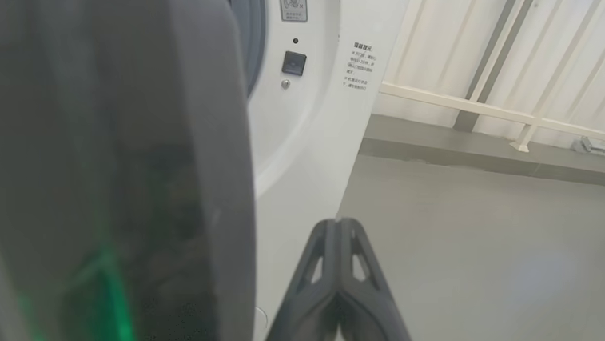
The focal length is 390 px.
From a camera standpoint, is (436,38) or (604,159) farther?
(604,159)

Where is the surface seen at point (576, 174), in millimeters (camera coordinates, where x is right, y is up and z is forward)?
(1212, -21, 1622)

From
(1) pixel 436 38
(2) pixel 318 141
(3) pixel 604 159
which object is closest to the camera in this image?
(2) pixel 318 141

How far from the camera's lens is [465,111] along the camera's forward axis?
5.363 feet

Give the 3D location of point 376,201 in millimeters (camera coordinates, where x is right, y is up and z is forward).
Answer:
(209, -91, 1107)

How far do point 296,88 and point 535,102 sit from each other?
59.63 inches

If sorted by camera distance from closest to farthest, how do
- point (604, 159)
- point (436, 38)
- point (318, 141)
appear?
point (318, 141), point (436, 38), point (604, 159)

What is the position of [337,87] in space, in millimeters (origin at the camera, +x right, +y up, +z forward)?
(35, 82, 393)

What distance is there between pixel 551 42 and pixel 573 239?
741mm

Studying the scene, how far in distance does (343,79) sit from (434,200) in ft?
3.007

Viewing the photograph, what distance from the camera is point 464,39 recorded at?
139.2 cm

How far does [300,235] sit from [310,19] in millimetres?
253

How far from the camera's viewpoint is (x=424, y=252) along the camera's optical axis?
0.954m

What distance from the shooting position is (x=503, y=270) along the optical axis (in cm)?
96.1

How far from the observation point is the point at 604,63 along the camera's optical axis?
4.761ft

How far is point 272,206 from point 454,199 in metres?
0.943

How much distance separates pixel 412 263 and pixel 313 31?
683 millimetres

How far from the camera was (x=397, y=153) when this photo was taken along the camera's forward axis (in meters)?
1.399

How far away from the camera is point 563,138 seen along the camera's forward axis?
1.701 m

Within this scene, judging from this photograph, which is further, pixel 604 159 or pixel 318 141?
pixel 604 159

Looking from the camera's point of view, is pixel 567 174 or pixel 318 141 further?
pixel 567 174

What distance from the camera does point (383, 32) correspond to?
370mm

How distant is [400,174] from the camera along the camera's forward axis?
4.271 feet
